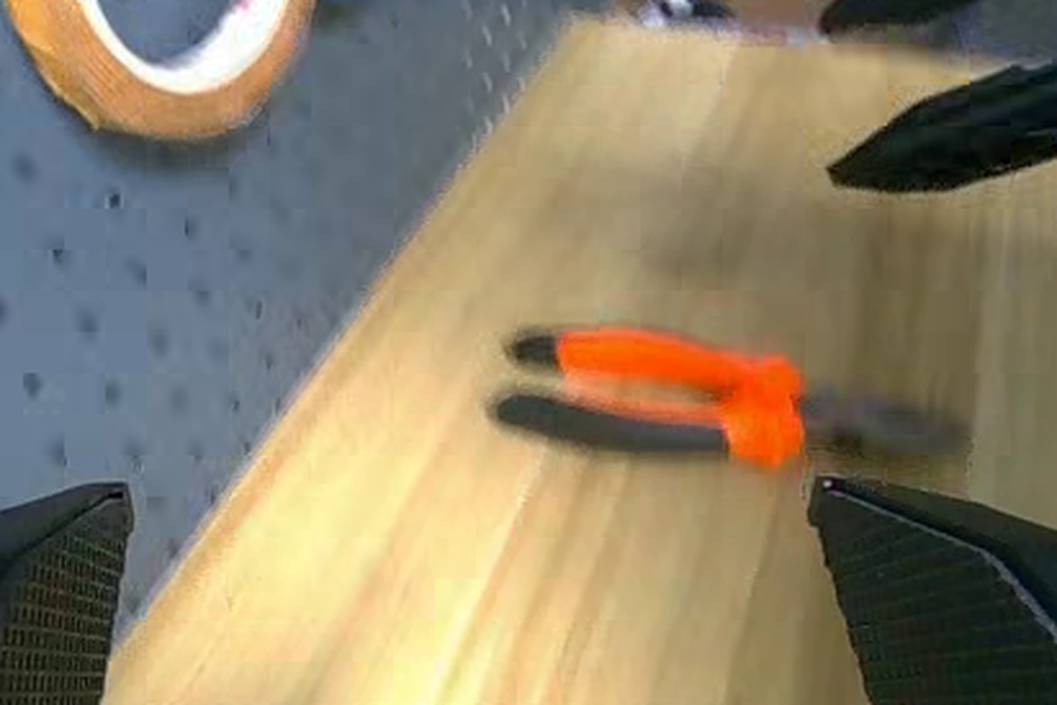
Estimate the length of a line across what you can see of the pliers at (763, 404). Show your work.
True span ~ 13.2 cm
Opposite edges: (572, 383), (958, 426)
Apparent span = sqrt((958 - 572)**2 + (426 - 383)**2) = 388 px
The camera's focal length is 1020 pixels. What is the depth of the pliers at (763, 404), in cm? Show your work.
Depth = focal length * true span / apparent span = 1020 * 13.2 / 388 = 34.7 cm
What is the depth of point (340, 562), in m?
0.33
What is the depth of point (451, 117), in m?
0.44
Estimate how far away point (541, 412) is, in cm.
36.1
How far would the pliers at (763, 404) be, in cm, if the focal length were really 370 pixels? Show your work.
Depth = focal length * true span / apparent span = 370 * 13.2 / 388 = 12.6 cm
